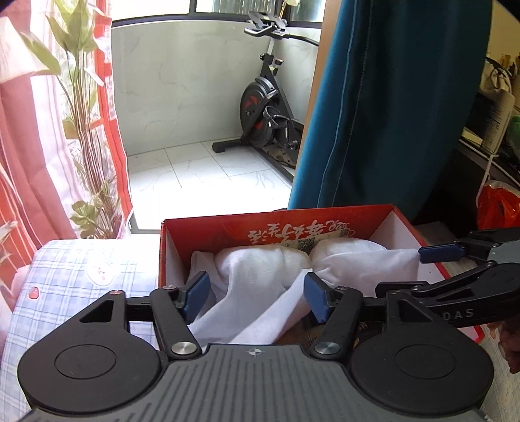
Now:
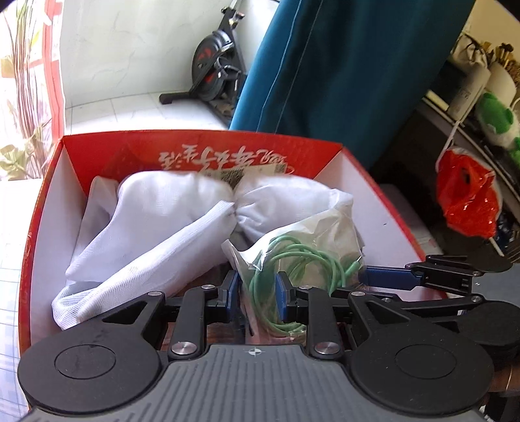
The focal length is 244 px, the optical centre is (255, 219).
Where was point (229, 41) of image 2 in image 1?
[273, 88]
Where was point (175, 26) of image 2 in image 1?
[218, 74]
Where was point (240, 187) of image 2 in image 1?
[315, 254]
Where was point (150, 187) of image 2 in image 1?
[251, 266]
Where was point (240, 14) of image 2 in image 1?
[279, 59]
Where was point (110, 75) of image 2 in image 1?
[161, 126]
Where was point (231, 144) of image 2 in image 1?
[305, 220]
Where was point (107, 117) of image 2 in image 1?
[164, 167]
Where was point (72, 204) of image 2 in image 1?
[179, 274]
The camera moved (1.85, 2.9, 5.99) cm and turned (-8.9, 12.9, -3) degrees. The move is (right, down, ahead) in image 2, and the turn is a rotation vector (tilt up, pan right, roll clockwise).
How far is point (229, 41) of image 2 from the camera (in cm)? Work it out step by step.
In image 1: (273, 88)
Lens distortion: too large to triangulate
Estimated depth ≈ 111.3 cm
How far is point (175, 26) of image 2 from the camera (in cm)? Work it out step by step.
In image 1: (218, 74)
Lens distortion: too large to triangulate
Estimated depth ≈ 122.1 cm
